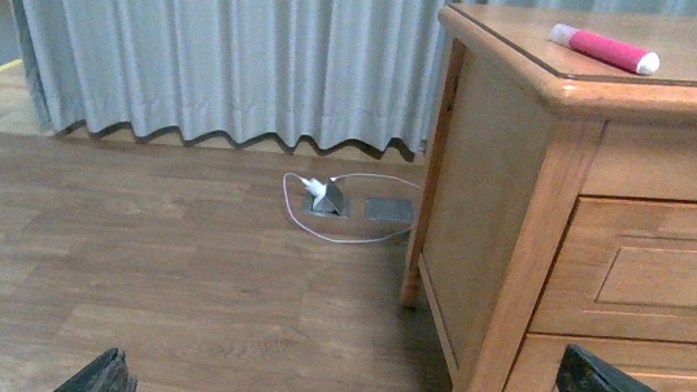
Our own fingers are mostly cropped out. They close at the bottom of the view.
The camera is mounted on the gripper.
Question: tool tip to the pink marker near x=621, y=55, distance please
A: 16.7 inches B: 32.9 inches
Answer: A

